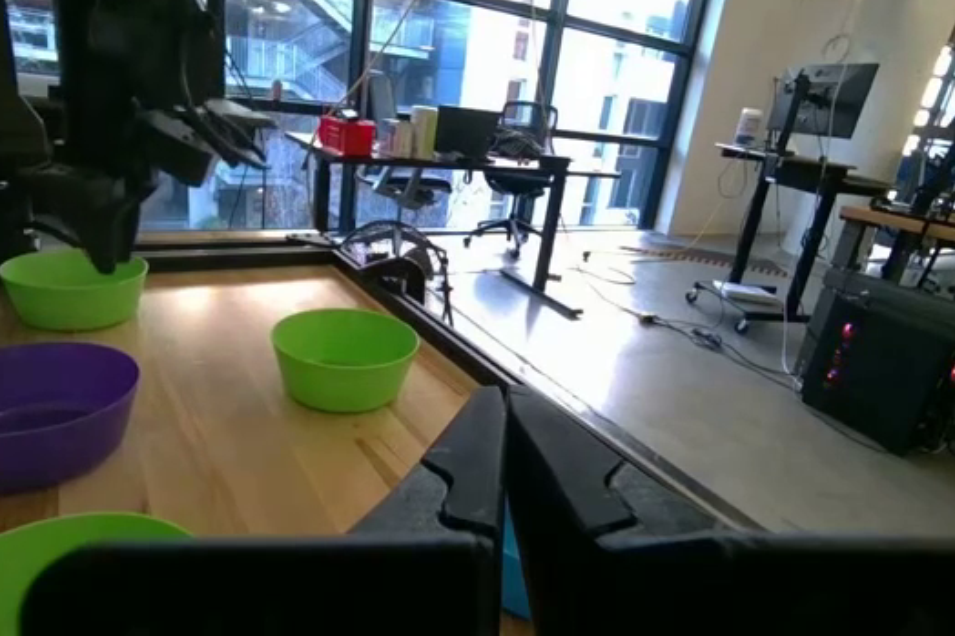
### Which way should the gripper move sideways to line up with the purple mini bowl at (17, 410), left or right?
left

### Will moving the gripper forward by 0.19 metres undershoot the purple mini bowl at (17, 410) at the fingertips? Write 1 for yes and 0 for no.
1

